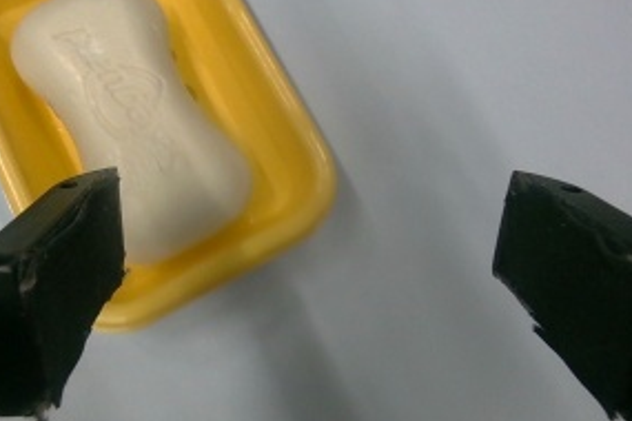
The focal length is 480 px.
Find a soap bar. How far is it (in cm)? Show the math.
Location: (89, 45)
Endpoints: (75, 147), (183, 86)
Span in the image = √((183 − 75)² + (147 − 86)²) = 124 px
Actual span ≈ 3.8 cm
Depth = focal length × actual span / span in the image = 480 × 3.8 / 124 = 14.7 cm
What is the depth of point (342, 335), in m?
0.18
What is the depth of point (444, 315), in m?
0.18
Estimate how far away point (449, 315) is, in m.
0.18
